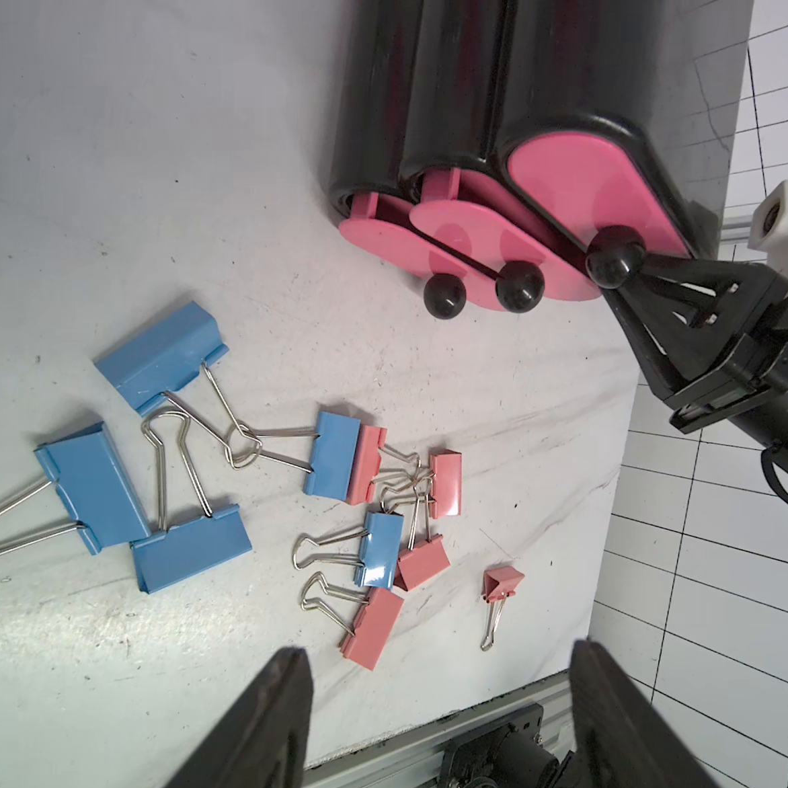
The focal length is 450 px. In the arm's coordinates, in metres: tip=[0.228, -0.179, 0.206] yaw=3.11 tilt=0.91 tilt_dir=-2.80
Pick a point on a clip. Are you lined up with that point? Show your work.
Clip: at (80, 460)
Where the gripper would land if lowered straight down: (132, 481)
Offset right in the picture: about -0.016 m
Offset up in the picture: about 0.011 m
Picture right, in the arm's axes = (cos(yaw), sin(yaw)) = (cos(3.11), sin(3.11)) = (-1.000, 0.032)
Picture up, in the arm's axes = (-sin(yaw), cos(yaw)) = (-0.032, -1.000)
Move = offset right * picture right + offset up * picture up = -0.016 * (-1.000, 0.032) + 0.011 * (-0.032, -1.000) = (0.016, -0.012) m
Target = tip + move = (0.228, -0.179) + (0.016, -0.012) = (0.244, -0.191) m
Distance to move = sqrt(0.016^2 + (-0.012)^2) = 0.02000 m
Lined up (within 0.02 m)? 0.02000 >= 0.02, so no
